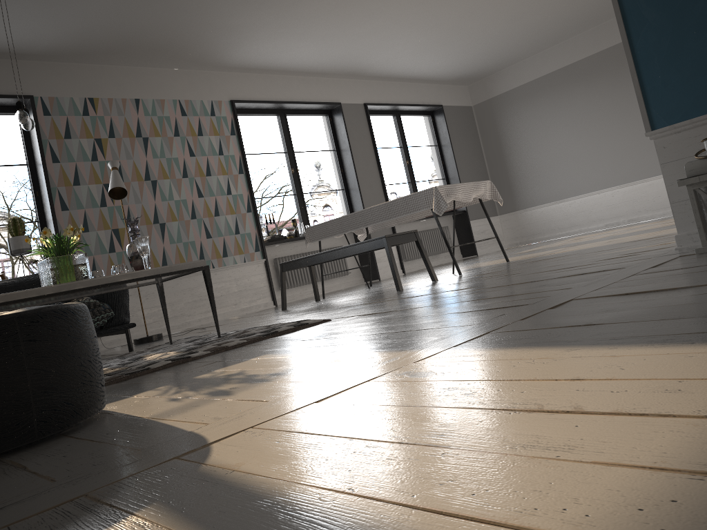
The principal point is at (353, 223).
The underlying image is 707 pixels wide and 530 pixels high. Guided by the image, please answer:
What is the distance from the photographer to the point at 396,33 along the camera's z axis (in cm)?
764

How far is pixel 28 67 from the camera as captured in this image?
614 cm

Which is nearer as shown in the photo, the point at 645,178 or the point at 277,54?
the point at 277,54

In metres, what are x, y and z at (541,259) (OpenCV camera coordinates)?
(1.48, 0.29, 4.79)

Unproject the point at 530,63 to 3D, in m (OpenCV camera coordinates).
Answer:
(2.91, -2.62, 10.04)

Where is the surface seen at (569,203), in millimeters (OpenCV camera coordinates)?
(3474, -311, 9804)

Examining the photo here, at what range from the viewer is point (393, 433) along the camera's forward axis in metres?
0.94

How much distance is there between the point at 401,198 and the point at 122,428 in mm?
4166

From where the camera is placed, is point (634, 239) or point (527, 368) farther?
point (634, 239)

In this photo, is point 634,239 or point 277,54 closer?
point 634,239

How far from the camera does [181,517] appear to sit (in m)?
0.78

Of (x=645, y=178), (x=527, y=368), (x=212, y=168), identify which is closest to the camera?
(x=527, y=368)

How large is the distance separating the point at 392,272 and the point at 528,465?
4.14m

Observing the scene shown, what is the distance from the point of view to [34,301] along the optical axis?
3.30 m

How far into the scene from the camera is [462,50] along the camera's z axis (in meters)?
8.91

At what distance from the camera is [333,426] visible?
1064 millimetres

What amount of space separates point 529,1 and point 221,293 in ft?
16.9

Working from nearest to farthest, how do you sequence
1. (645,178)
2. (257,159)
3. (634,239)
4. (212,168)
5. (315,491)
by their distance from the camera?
(315,491) → (634,239) → (212,168) → (645,178) → (257,159)

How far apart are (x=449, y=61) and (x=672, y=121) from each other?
6.68 m

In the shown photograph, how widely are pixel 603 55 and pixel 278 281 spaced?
231 inches

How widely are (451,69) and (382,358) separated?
865 cm

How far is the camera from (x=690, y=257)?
256 centimetres

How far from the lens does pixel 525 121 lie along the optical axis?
10.2 meters
